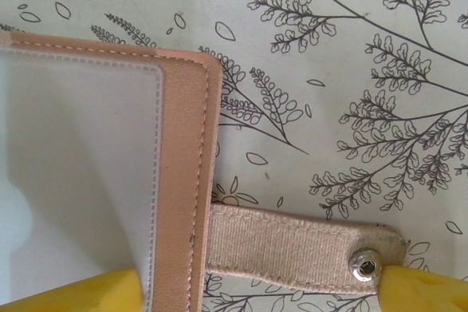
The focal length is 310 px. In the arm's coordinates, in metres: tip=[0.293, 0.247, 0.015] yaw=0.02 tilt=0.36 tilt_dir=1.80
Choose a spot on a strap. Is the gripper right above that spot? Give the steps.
Strap: pixel (295, 249)
Where the gripper would land: (262, 279)
Gap right in the image ≈ 0.010 m
Gap up in the image ≈ 0.010 m
Image right, in the arm's axes = (cos(yaw), sin(yaw)) = (cos(0.02), sin(0.02)) = (1.000, 0.020)
Image up, in the arm's axes = (-sin(yaw), cos(yaw)) = (-0.020, 1.000)
Move = gap right * image right + gap up * image up = 0.010 * (1.000, 0.020) + 0.010 * (-0.020, 1.000) = (0.010, 0.010) m
New position = tip + move = (0.293, 0.247) + (0.010, 0.010) = (0.303, 0.257) m
Distance to move = sqrt(0.010^2 + 0.010^2) = 0.014 m
Lined up (within 0.02 m)? 0.014 < 0.02, so yes
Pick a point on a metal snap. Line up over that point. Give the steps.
Metal snap: pixel (365, 266)
Where the gripper would land: (262, 279)
Gap right in the image ≈ 0.031 m
Gap up in the image ≈ 0.005 m
Image right, in the arm's axes = (cos(yaw), sin(yaw)) = (cos(0.02), sin(0.02)) = (1.000, 0.020)
Image up, in the arm's axes = (-sin(yaw), cos(yaw)) = (-0.020, 1.000)
Move = gap right * image right + gap up * image up = 0.031 * (1.000, 0.020) + 0.005 * (-0.020, 1.000) = (0.031, 0.006) m
New position = tip + move = (0.293, 0.247) + (0.031, 0.006) = (0.324, 0.253) m
Distance to move = sqrt(0.031^2 + 0.006^2) = 0.032 m
Already lined up (within 0.02 m)? 0.032 >= 0.02, so no
